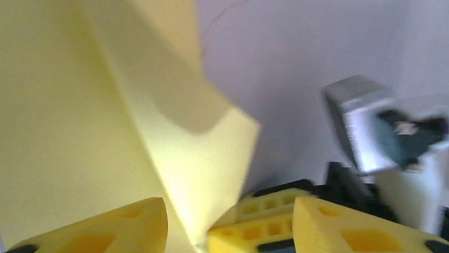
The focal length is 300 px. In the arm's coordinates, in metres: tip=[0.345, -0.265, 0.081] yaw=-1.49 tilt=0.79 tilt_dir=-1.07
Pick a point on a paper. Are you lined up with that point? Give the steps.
Paper: at (71, 116)
Where the gripper would land if it went straight down: (137, 161)
Error right in the picture ~ -0.026 m
Error up in the picture ~ 0.025 m
Picture right, in the arm's axes = (cos(yaw), sin(yaw)) = (cos(-1.49), sin(-1.49)) = (0.081, -0.997)
Picture up, in the arm's axes = (-sin(yaw), cos(yaw)) = (0.997, 0.081)
Move = error right * picture right + error up * picture up = -0.026 * (0.081, -0.997) + 0.025 * (0.997, 0.081) = (0.023, 0.028) m
New position = tip + move = (0.345, -0.265) + (0.023, 0.028) = (0.368, -0.237) m
Length of the move = sqrt(0.023**2 + 0.028**2) = 0.036 m
Lined up (within 0.02 m)? 0.036 >= 0.02, so no
